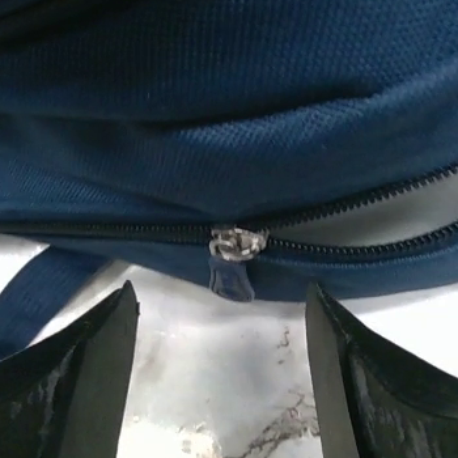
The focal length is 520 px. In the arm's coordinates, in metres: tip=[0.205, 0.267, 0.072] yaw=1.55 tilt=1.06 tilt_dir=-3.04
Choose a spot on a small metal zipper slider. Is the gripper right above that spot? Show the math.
Small metal zipper slider: at (233, 246)
Spot straight below the gripper: (258, 310)
Error right in the image ≈ 0.009 m (as if seen from straight overhead; perspective puts the point's pixel left of the landing spot)
Error up in the image ≈ 0.014 m
Image right, in the arm's axes = (cos(yaw), sin(yaw)) = (cos(1.55), sin(1.55)) = (0.021, 1.000)
Image up, in the arm's axes = (-sin(yaw), cos(yaw)) = (-1.000, 0.021)
Move = error right × image right + error up × image up = 0.009 × (0.021, 1.000) + 0.014 × (-1.000, 0.021) = (-0.014, 0.009) m
Target = tip + move = (0.205, 0.267) + (-0.014, 0.009) = (0.191, 0.276) m
Length of the move = √((-0.014)² + 0.009²) = 0.017 m
Lined up (within 0.02 m)? 0.017 < 0.02, so yes
